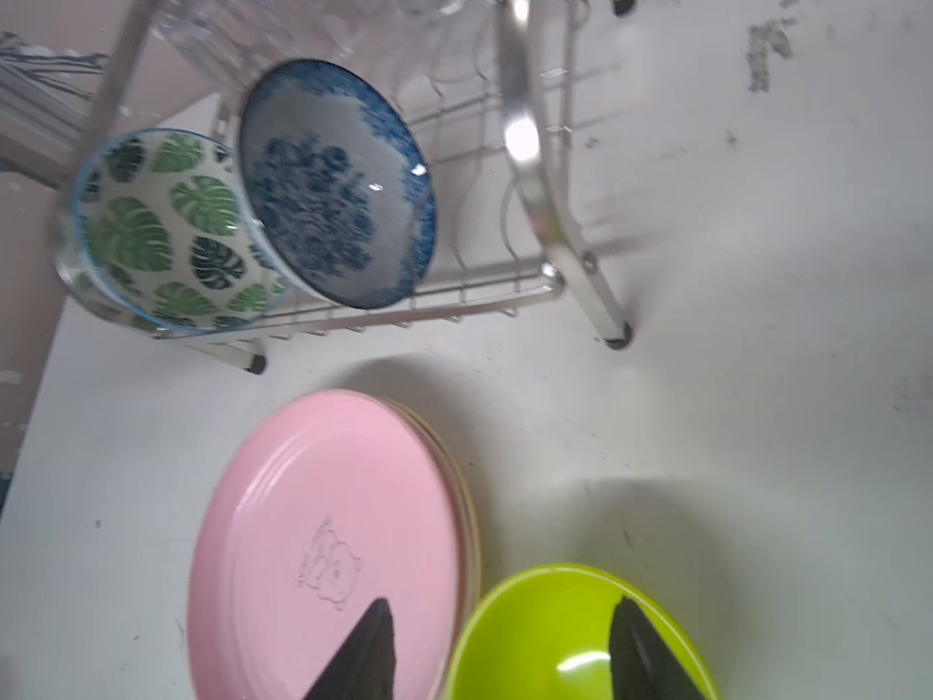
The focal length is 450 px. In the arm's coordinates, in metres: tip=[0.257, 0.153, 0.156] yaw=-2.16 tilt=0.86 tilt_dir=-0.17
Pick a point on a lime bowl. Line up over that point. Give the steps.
Lime bowl: at (529, 689)
Where the gripper would land: (602, 569)
Offset right in the image ≈ -0.041 m
Offset up in the image ≈ -0.050 m
Image right, in the arm's axes = (cos(yaw), sin(yaw)) = (cos(-2.16), sin(-2.16)) = (-0.556, -0.831)
Image up, in the arm's axes = (-sin(yaw), cos(yaw)) = (0.831, -0.556)
Move = offset right × image right + offset up × image up = -0.041 × (-0.556, -0.831) + (-0.050) × (0.831, -0.556) = (-0.019, 0.062) m
Goal = tip + move = (0.257, 0.153) + (-0.019, 0.062) = (0.238, 0.215) m
Length of the move = √((-0.019)² + 0.062²) = 0.065 m
Lined up already (within 0.02 m)? 0.065 ≥ 0.02, so no
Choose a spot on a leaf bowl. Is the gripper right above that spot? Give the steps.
Leaf bowl: at (173, 254)
Where the gripper would land: (602, 569)
Offset right in the image ≈ -0.276 m
Offset up in the image ≈ 0.180 m
Image right, in the arm's axes = (cos(yaw), sin(yaw)) = (cos(-2.16), sin(-2.16)) = (-0.556, -0.831)
Image up, in the arm's axes = (-sin(yaw), cos(yaw)) = (0.831, -0.556)
Move = offset right × image right + offset up × image up = -0.276 × (-0.556, -0.831) + 0.180 × (0.831, -0.556) = (0.303, 0.129) m
Goal = tip + move = (0.257, 0.153) + (0.303, 0.129) = (0.560, 0.282) m
Length of the move = √(0.303² + 0.129²) = 0.329 m
Lined up (within 0.02 m)? 0.329 ≥ 0.02, so no
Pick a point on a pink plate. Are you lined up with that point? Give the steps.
Pink plate: at (328, 524)
Where the gripper would land: (602, 569)
Offset right in the image ≈ -0.179 m
Offset up in the image ≈ 0.014 m
Image right, in the arm's axes = (cos(yaw), sin(yaw)) = (cos(-2.16), sin(-2.16)) = (-0.556, -0.831)
Image up, in the arm's axes = (-sin(yaw), cos(yaw)) = (0.831, -0.556)
Move = offset right × image right + offset up × image up = -0.179 × (-0.556, -0.831) + 0.014 × (0.831, -0.556) = (0.111, 0.141) m
Goal = tip + move = (0.257, 0.153) + (0.111, 0.141) = (0.368, 0.294) m
Length of the move = √(0.111² + 0.141²) = 0.179 m
Lined up (within 0.02 m)? 0.179 ≥ 0.02, so no
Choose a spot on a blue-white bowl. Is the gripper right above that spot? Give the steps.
Blue-white bowl: at (333, 173)
Where the gripper would land: (602, 569)
Offset right in the image ≈ -0.143 m
Offset up in the image ≈ 0.204 m
Image right, in the arm's axes = (cos(yaw), sin(yaw)) = (cos(-2.16), sin(-2.16)) = (-0.556, -0.831)
Image up, in the arm's axes = (-sin(yaw), cos(yaw)) = (0.831, -0.556)
Move = offset right × image right + offset up × image up = -0.143 × (-0.556, -0.831) + 0.204 × (0.831, -0.556) = (0.249, 0.005) m
Goal = tip + move = (0.257, 0.153) + (0.249, 0.005) = (0.506, 0.158) m
Length of the move = √(0.249² + 0.005²) = 0.249 m
Lined up (within 0.02 m)? 0.249 ≥ 0.02, so no
